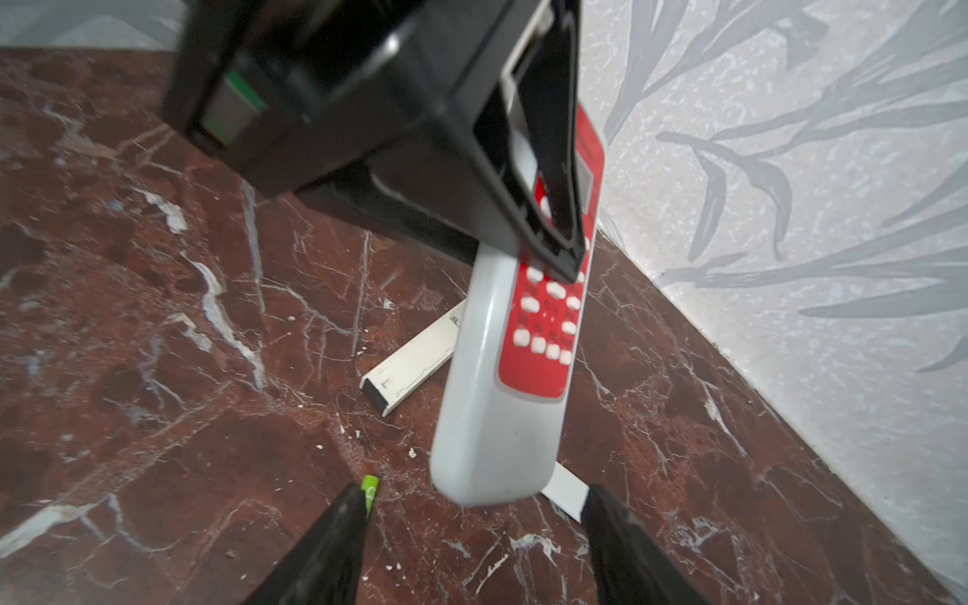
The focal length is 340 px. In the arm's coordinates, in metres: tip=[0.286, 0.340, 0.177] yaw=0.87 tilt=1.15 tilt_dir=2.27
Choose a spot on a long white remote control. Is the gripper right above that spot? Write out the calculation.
Long white remote control: pixel (508, 379)
Going straight down, the gripper lands at: (467, 499)
Offset right in the picture: about 0.005 m
Offset up in the picture: about 0.025 m
Picture right, in the arm's axes = (cos(yaw), sin(yaw)) = (cos(0.87), sin(0.87)) = (0.645, 0.764)
Picture up, in the arm's axes = (-sin(yaw), cos(yaw)) = (-0.764, 0.645)
Move = offset right * picture right + offset up * picture up = 0.005 * (0.645, 0.764) + 0.025 * (-0.764, 0.645) = (-0.016, 0.020) m
Goal = tip + move = (0.286, 0.340) + (-0.016, 0.020) = (0.270, 0.360) m
Length of the move = sqrt((-0.016)^2 + 0.020^2) = 0.026 m
Lined up (within 0.02 m)? 0.026 >= 0.02, so no
